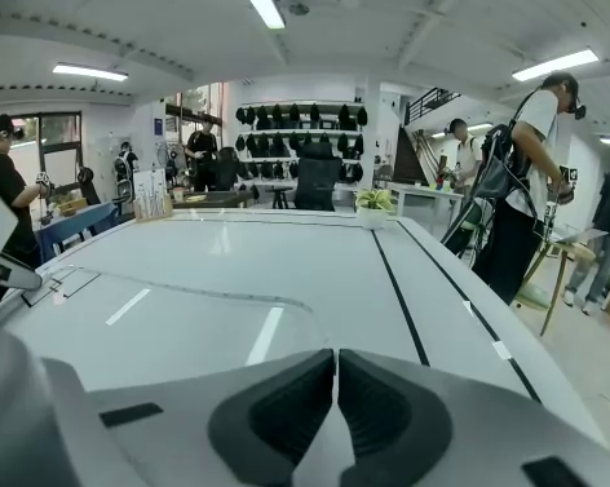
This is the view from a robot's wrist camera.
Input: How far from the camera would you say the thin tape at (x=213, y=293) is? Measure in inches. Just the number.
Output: 7.8
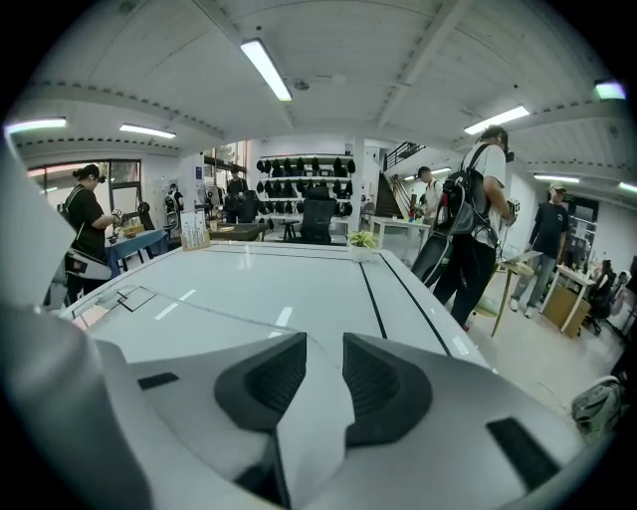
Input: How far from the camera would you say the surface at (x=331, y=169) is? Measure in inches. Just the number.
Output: 110.1
